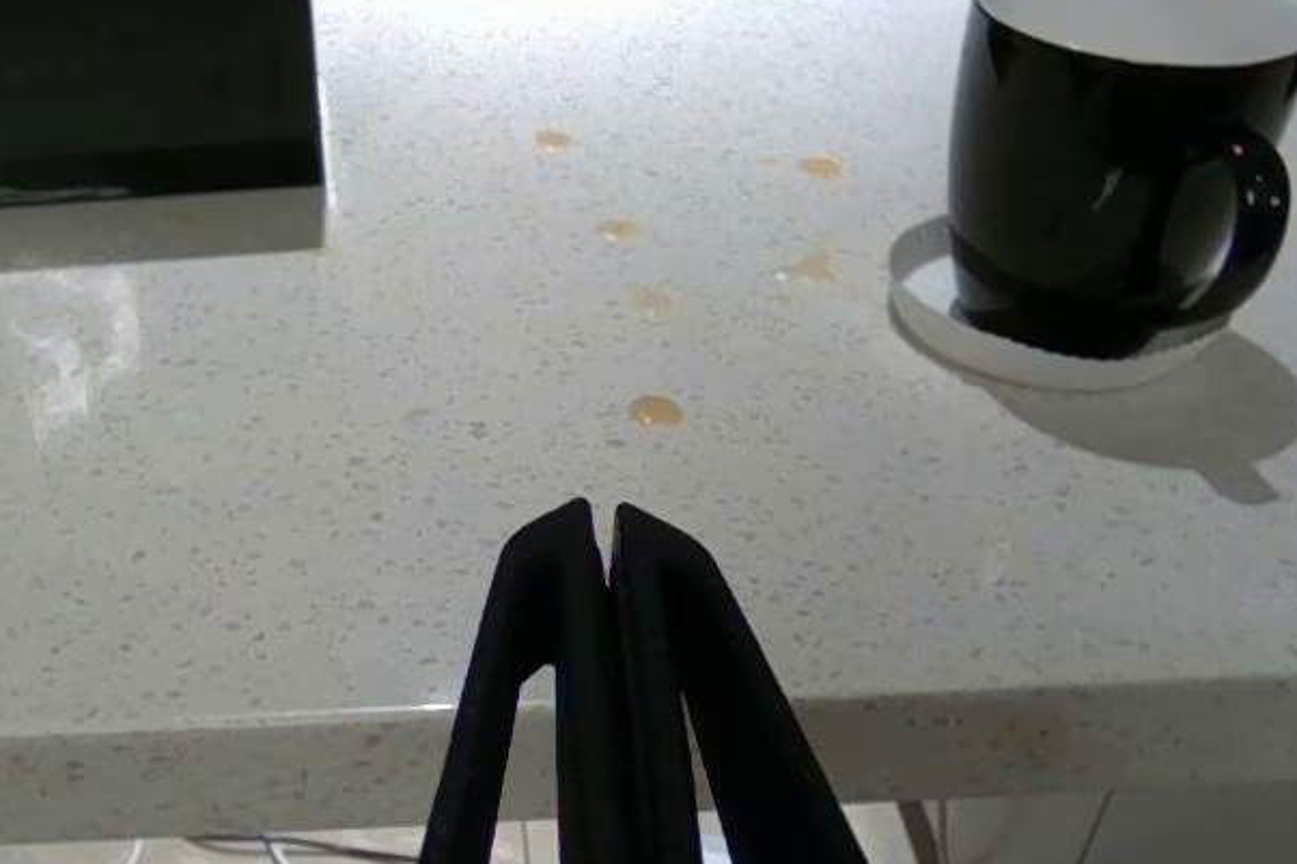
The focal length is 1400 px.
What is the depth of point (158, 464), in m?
0.402
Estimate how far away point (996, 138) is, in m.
0.395
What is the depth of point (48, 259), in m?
0.497
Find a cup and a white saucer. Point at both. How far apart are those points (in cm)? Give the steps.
Cup: pixel (1136, 57), depth ≈ 38.3 cm
White saucer: pixel (983, 354), depth ≈ 42.8 cm
Offset across the image ≈ 7.9 cm
Depth offset = 42.8 - 38.3 = 4.5 cm
Distance = √(offset across the image² + depth offset²) = √(7.9² + 4.5²) = 9.1 cm
